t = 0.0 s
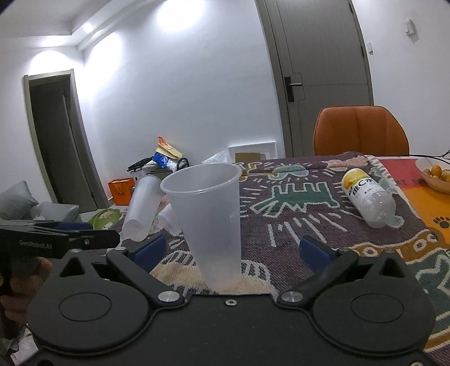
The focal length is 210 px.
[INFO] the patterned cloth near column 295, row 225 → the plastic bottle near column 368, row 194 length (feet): 0.4
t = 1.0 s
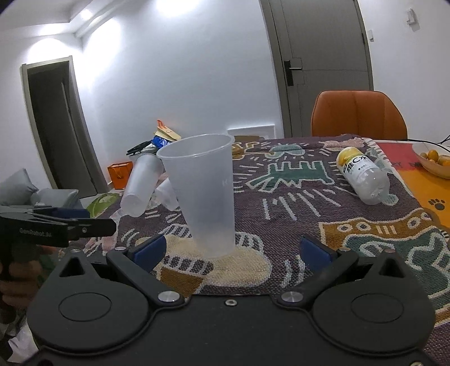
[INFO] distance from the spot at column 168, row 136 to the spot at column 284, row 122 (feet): 3.7
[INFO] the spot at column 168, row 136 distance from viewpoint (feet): 6.6
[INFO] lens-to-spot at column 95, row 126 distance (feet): 7.7
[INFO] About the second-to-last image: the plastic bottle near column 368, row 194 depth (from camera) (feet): 0.9
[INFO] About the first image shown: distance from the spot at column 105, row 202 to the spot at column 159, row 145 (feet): 4.4
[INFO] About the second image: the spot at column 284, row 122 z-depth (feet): 5.8
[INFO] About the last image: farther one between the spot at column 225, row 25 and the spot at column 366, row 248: spot at column 225, row 25
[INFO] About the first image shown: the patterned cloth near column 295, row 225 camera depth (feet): 1.1
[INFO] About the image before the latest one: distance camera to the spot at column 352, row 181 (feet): 1.1
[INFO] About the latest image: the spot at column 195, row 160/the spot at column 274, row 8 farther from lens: spot at column 274, row 8
